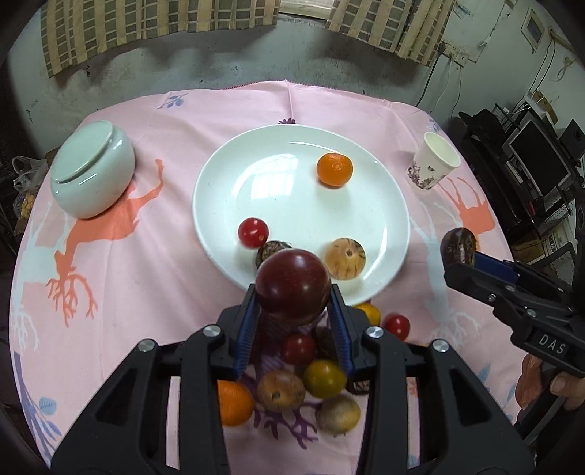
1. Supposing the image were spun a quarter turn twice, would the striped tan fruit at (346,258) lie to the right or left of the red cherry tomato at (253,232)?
left
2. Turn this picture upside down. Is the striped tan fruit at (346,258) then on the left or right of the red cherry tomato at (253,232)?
left
